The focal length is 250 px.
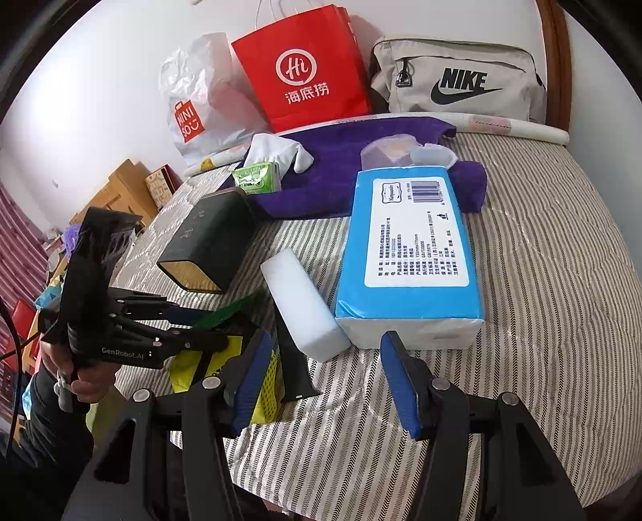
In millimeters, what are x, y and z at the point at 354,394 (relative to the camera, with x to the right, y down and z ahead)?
(21, 91, 167)

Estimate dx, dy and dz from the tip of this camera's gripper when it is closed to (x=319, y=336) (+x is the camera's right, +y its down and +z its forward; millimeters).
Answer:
(-5, 3, 21)

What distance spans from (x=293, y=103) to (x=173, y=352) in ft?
1.675

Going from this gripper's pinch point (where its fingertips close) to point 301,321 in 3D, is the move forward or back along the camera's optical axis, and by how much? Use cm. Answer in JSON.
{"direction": "forward", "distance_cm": 2.8}

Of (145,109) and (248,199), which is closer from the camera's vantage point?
(248,199)

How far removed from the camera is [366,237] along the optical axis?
0.562 ft

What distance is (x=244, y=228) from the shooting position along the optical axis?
28.9cm

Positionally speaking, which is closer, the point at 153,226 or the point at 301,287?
the point at 301,287

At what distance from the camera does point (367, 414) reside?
15.5 centimetres

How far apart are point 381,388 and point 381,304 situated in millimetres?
72

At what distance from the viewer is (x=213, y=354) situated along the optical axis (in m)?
0.192

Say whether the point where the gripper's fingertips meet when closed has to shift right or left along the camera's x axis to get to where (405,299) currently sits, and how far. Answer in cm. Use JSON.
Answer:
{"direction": "right", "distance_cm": 4.3}

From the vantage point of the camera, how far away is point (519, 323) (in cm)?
15.3

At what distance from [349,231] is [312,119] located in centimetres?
41.3

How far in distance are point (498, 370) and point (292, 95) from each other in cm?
56.3

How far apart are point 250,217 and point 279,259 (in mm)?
134

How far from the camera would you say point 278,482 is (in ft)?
0.444

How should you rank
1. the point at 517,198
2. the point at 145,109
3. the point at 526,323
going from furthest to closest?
the point at 145,109
the point at 517,198
the point at 526,323

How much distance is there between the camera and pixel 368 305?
140mm

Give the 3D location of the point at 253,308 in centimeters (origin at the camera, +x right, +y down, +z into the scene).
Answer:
(-7.3, 3.6, 24.0)

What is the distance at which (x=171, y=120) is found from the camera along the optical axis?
452 mm

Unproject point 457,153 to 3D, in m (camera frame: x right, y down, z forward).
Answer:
(0.199, -0.181, 0.305)

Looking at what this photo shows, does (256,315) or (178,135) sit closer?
(256,315)

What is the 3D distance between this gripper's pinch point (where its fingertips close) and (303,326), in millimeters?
30

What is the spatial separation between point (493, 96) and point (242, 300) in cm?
51.3

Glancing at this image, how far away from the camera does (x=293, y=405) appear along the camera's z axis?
17.3 cm

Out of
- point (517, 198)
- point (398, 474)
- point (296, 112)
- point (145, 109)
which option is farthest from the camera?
point (145, 109)
